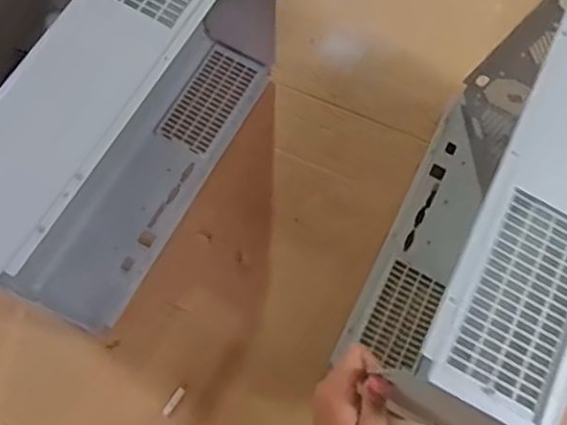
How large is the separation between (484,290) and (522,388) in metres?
0.071

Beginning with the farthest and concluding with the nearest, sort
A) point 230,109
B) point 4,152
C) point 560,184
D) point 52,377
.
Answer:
point 230,109
point 52,377
point 4,152
point 560,184

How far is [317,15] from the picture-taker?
900 millimetres

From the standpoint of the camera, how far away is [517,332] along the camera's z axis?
1.606 ft

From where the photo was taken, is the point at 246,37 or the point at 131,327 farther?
the point at 246,37

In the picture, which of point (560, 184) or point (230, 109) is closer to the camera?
point (560, 184)

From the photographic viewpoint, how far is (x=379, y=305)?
31.40 inches

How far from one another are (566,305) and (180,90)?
56.6 centimetres

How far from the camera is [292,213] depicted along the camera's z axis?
854mm

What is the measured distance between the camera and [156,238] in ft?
2.747

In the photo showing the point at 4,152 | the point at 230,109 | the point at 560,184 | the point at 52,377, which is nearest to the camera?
the point at 560,184

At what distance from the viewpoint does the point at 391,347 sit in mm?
780

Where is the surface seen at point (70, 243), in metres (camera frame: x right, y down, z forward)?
(-0.264, 0.036, 0.826)

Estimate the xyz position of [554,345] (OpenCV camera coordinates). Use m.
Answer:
(0.198, 0.096, 0.491)

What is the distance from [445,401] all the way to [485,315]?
0.352 ft

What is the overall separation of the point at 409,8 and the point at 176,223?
1.425 ft

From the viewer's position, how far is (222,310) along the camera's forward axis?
2.659 feet

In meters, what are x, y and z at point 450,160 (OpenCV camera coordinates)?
(0.217, -0.068, 0.851)

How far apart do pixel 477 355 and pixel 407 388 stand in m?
0.099

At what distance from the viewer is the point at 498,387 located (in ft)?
1.565

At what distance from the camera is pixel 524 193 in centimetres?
51.2

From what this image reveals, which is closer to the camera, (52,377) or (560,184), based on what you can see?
(560,184)

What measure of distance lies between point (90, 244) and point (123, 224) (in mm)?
46
